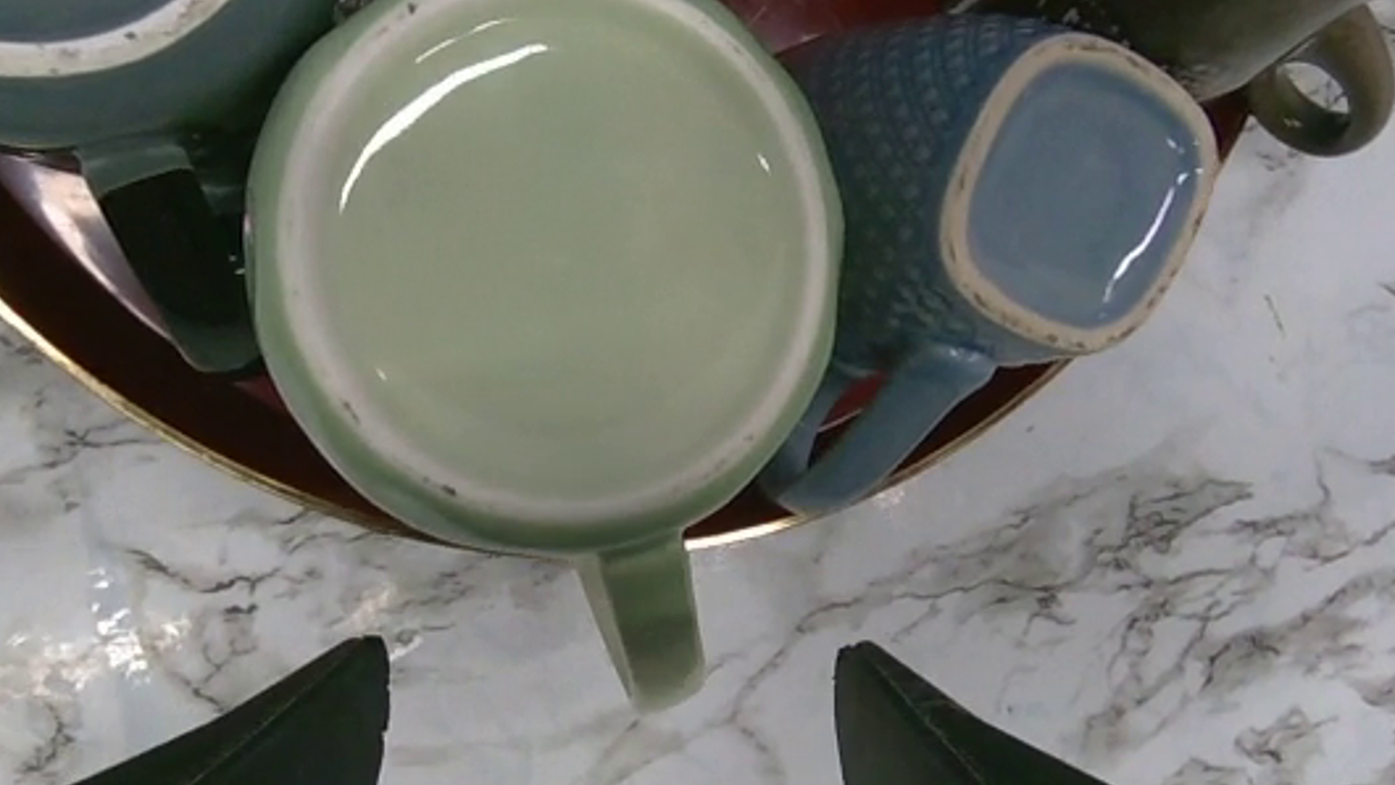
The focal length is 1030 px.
1. Could a parallel gripper set to 4.3 cm close around the mug near column 548, row 222? (yes/no)
no
2. depth from camera for the mug near column 548, row 222
Tell me briefly.
The estimated depth of the mug near column 548, row 222 from the camera is 13.2 cm.
